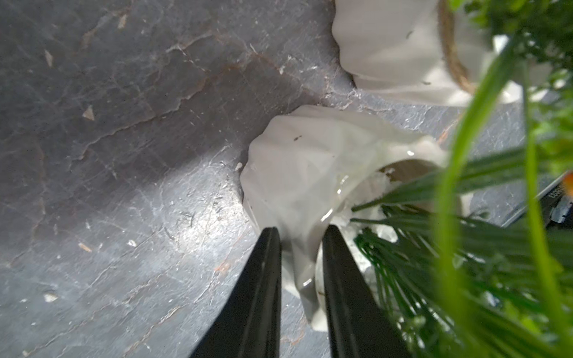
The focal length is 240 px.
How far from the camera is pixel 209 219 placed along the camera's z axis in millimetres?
144

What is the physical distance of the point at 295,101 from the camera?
0.507 feet

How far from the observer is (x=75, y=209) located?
11.1 cm

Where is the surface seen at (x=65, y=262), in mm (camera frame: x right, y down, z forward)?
(-107, 37, 113)

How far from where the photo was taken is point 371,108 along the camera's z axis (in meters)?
0.187

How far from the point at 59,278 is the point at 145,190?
54 mm

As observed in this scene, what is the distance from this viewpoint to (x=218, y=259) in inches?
5.97

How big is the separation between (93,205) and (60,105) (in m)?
0.045

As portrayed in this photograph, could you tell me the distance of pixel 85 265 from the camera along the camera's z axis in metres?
0.117

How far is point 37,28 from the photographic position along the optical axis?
0.089 m

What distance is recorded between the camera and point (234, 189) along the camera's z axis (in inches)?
5.80

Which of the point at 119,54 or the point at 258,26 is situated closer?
the point at 119,54

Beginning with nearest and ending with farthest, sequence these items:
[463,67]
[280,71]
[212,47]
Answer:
[463,67] → [212,47] → [280,71]

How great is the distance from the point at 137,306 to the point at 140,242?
0.035 meters

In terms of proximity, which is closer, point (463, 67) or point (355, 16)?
point (463, 67)

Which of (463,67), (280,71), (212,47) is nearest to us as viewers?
(463,67)

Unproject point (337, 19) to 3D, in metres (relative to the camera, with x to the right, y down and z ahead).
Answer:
(0.031, -0.092, 0.145)

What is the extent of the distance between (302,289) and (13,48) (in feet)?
0.477

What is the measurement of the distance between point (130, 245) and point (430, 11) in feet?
0.568

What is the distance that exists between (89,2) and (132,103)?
42mm

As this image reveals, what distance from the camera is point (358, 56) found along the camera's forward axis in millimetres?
143

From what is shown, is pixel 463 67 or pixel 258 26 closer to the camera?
pixel 463 67

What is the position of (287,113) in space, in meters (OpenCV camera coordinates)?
(0.001, -0.040, 0.153)
